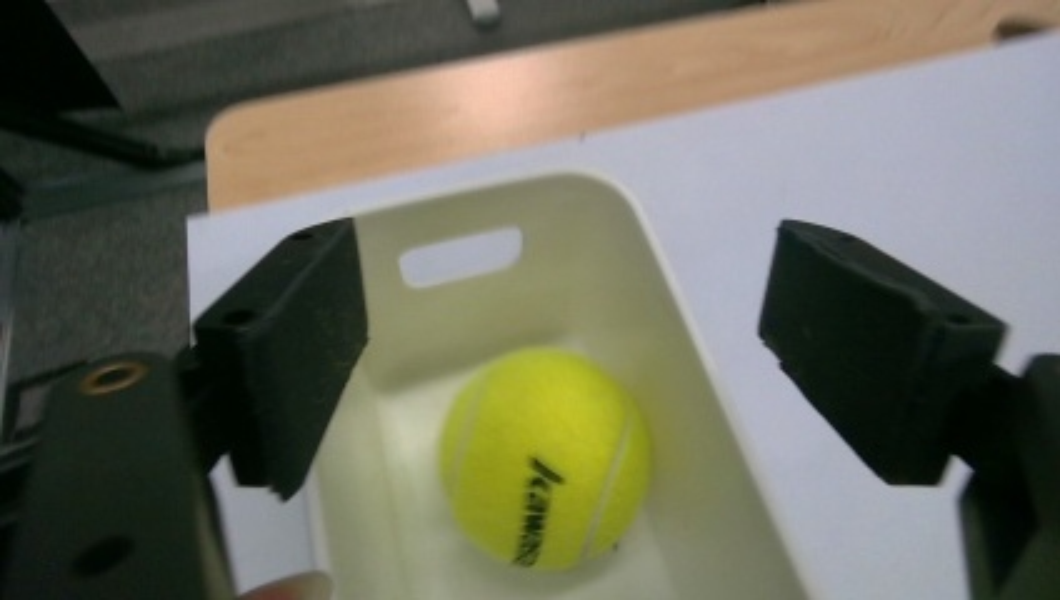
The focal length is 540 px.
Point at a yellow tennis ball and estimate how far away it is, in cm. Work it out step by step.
Pixel: (546, 446)
Edge pixels: (496, 556), (591, 366)
Span in the image = √((591 − 496)² + (556 − 366)²) = 212 px
Real span ≈ 6.3 cm
Distance = focal length × real span / span in the image = 540 × 6.3 / 212 = 16.0 cm
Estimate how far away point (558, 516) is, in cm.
15.0
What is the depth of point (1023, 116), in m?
0.31
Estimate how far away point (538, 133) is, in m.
0.32
